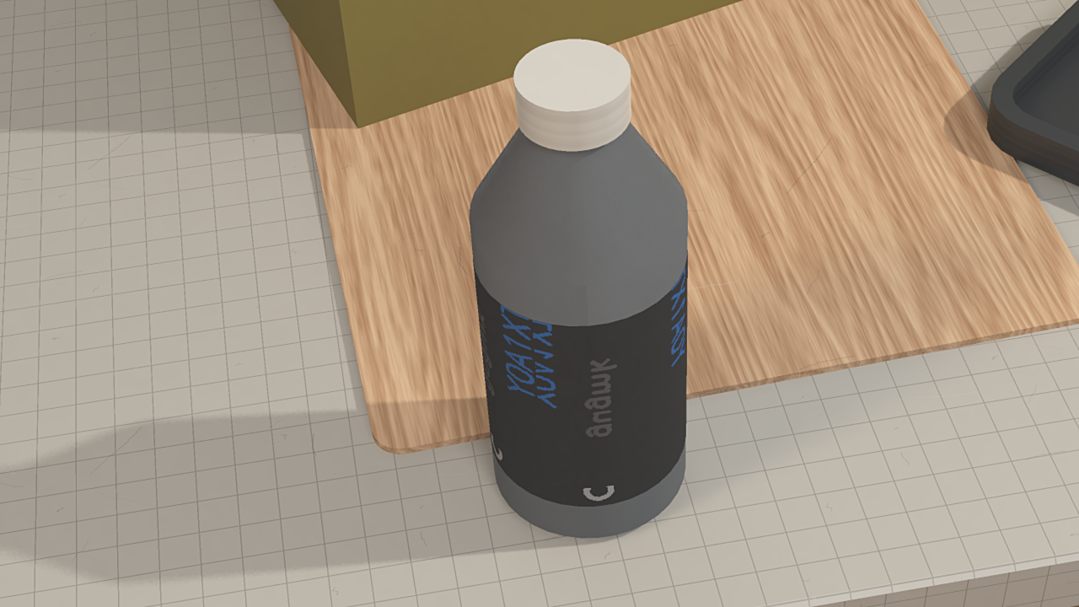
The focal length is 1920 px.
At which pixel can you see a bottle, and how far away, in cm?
[582, 301], 50.7 cm

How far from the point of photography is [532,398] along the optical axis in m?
0.539

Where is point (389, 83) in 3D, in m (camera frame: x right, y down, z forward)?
(-0.056, -0.082, 0.713)

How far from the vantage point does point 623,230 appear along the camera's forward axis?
19.74 inches

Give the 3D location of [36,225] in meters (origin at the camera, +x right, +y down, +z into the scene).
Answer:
(-0.182, -0.028, 0.695)

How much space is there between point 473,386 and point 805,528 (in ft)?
0.388

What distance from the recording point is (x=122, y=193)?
0.705m

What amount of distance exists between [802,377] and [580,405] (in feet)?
0.378

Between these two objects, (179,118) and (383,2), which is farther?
(179,118)

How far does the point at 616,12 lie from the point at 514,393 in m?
0.244

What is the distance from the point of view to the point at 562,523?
22.61 inches

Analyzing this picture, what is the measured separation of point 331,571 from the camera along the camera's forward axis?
577 millimetres

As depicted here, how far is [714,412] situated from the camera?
0.614 meters

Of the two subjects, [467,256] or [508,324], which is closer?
[508,324]

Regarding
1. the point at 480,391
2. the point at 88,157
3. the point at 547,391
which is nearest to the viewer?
the point at 547,391

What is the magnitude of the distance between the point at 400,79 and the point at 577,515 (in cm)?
21.5

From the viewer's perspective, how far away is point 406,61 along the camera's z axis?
71.1 cm

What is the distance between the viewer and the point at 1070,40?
0.723 meters
